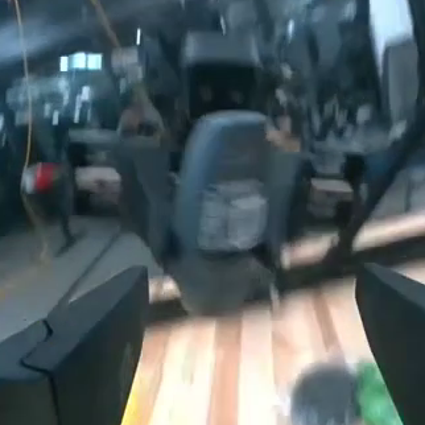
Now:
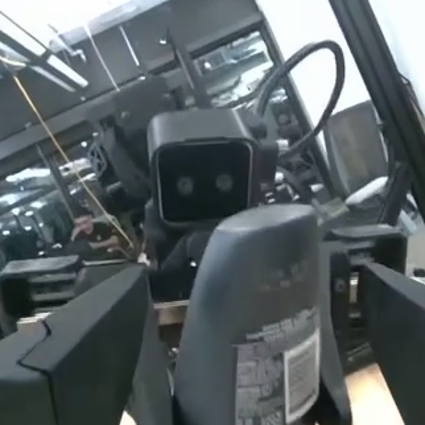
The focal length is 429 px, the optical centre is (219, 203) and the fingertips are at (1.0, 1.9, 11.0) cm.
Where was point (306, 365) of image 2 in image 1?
[251, 216]
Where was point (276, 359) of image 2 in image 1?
[225, 203]
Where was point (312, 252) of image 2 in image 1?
[260, 145]
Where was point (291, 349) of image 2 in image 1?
[236, 199]
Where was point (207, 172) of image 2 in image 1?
[224, 86]
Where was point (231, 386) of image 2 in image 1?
[198, 215]
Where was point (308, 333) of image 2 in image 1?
[250, 194]
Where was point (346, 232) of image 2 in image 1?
[320, 147]
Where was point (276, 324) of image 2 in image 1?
[227, 181]
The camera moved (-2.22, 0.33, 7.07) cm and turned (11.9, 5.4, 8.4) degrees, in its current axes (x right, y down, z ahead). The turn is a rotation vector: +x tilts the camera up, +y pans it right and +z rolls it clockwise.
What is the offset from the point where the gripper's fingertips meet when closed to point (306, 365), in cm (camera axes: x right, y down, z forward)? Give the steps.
In image 1: (251, 216)
Lens distortion: small
With the camera's turn undone = (251, 216) rotated by (-11.9, -5.4, -8.4) degrees = (219, 305)
Parallax in x = 219 - 306 = -87 px
Pixels from centre = 219 - 219 = 0 px
Depth = (focal length * move right - pixels from centre * move ahead) / parallax = (429 * (-2.22) - 0 * 7.07) / (-87) = (-952.38 - 0) / (-87) = -952.38 / (-87) = 10.9 cm
Right of the camera = (x - centre x) * depth / focal length = (306 - 219) * 10.9 / 429 = 2.2 cm
Down from the camera = (y - centre y) * depth / focal length = (365 - 203) * 10.9 / 429 = 4.1 cm
Offset = (right, down, depth) - fingertips = (2.2, 4.1, 10.9) - (1.0, 1.9, 11.0) = (1.2, 2.2, -0.1) cm
Would closing now pinch that exact spot? no
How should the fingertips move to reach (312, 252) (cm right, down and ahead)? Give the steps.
In image 1: (260, 145)
Lens distortion: small
With the camera's turn undone = (260, 145) rotated by (-11.9, -5.4, -8.4) degrees = (217, 232)
Parallax in x = 217 - 312 = -95 px
Pixels from centre = 217 - 219 = -2 px
Depth = (focal length * move right - pixels from centre * move ahead) / parallax = (429 * (-2.22) - (-2) * 7.07) / (-95) = (-952.38 - (-14.14)) / (-95) = -938.24 / (-95) = 9.9 cm
Right of the camera = (x - centre x) * depth / focal length = (312 - 219) * 9.9 / 429 = 2.1 cm
Down from the camera = (y - centre y) * depth / focal length = (252 - 203) * 9.9 / 429 = 1.1 cm
Offset = (right, down, depth) - fingertips = (2.1, 1.1, 9.9) - (1.0, 1.9, 11.0) = (1.1, -0.8, -1.1) cm
Would closing now pinch that exact spot? maybe
